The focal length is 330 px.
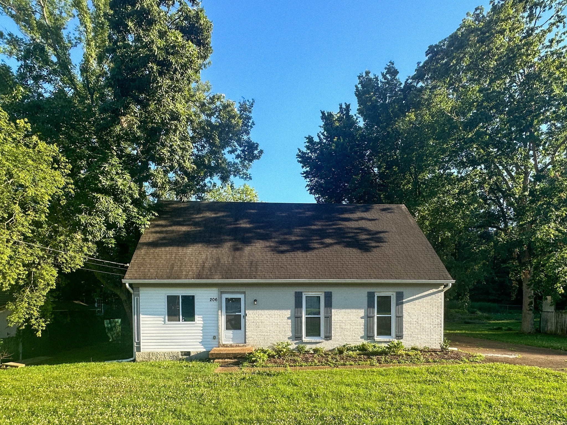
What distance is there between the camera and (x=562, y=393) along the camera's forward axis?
24.6ft

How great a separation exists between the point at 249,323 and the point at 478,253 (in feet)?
49.5

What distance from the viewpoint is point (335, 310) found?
12.1 m

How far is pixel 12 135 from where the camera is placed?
35.9 ft

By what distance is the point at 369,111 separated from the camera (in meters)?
24.4

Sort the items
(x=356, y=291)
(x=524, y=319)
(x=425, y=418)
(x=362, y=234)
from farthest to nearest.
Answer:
1. (x=524, y=319)
2. (x=362, y=234)
3. (x=356, y=291)
4. (x=425, y=418)

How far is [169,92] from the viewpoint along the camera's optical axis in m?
13.8

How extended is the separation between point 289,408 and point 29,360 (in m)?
14.3

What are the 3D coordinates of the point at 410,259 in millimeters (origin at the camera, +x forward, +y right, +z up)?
(13031, 4977, -1866)

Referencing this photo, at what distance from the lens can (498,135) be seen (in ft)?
57.5

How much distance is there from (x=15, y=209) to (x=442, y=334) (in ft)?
50.3

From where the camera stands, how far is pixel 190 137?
57.4 ft

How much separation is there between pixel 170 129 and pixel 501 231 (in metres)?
19.4

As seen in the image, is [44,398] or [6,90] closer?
[44,398]

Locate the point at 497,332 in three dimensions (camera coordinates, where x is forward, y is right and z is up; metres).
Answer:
(19.83, 12.80, -7.21)

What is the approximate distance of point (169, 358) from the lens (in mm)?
11531

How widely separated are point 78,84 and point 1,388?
517 inches

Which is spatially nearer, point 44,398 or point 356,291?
point 44,398

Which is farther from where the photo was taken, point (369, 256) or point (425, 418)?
point (369, 256)

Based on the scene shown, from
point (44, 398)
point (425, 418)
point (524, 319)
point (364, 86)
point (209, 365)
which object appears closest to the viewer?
point (425, 418)

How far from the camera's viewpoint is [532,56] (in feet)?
59.1

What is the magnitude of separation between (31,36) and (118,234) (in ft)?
38.8

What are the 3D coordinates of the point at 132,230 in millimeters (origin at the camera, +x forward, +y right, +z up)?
(15305, -6956, -850)
